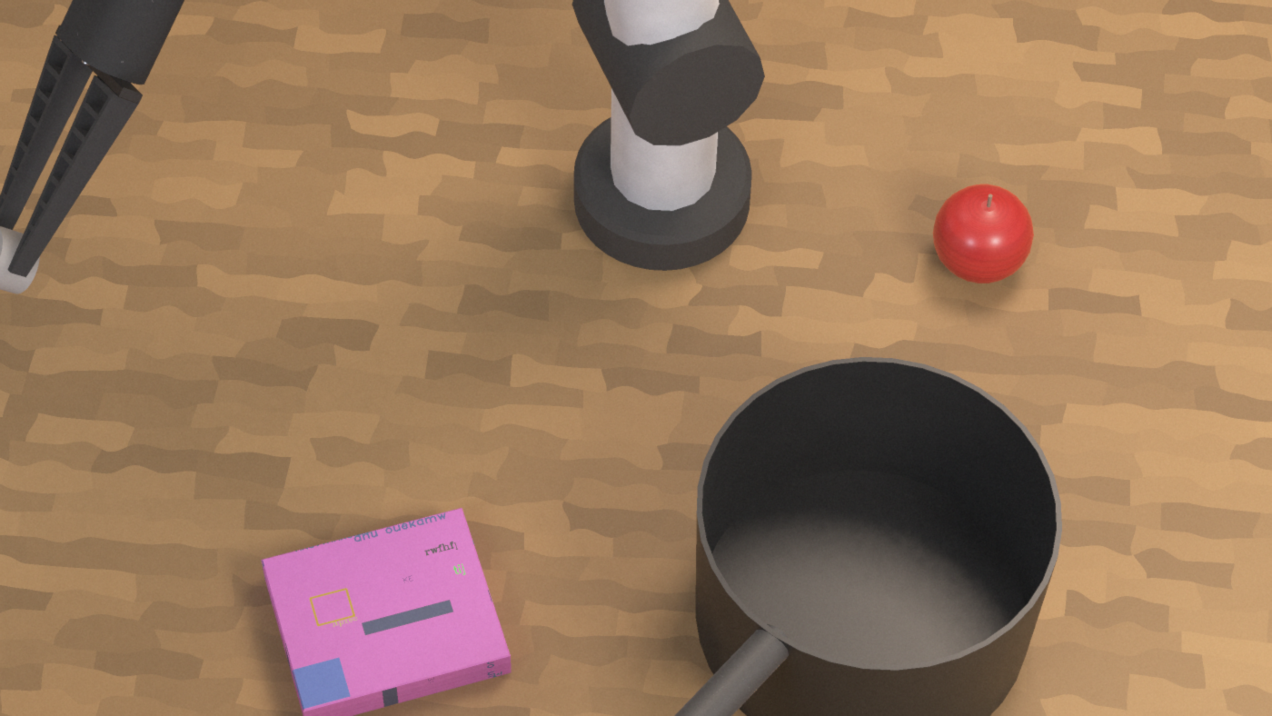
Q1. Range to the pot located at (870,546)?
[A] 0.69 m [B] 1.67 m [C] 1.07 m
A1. B

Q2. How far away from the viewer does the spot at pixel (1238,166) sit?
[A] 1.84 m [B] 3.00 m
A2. A

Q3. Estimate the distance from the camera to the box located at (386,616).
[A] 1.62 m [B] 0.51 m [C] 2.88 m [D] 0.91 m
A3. A

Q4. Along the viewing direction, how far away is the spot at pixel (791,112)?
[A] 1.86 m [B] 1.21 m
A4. A

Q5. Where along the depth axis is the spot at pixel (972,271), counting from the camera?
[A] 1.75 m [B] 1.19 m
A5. A

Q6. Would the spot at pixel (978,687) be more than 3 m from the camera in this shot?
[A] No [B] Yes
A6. A

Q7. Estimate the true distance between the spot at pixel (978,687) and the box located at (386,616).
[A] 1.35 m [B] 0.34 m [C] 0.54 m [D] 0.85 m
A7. B

